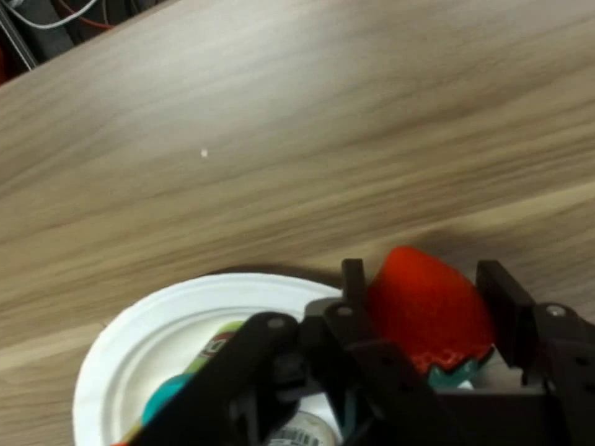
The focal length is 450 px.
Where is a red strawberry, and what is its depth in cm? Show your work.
Location: (427, 310)
Edge pixels: (382, 265), (483, 365)
Span in pixels = sqrt((483 - 382)**2 + (365 - 265)**2) = 142 px
True span ~ 4.8 cm
Depth = focal length * true span / span in pixels = 450 * 4.8 / 142 = 15.2 cm
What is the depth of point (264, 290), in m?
0.197
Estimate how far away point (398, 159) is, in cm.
18.6
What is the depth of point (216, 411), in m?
0.088
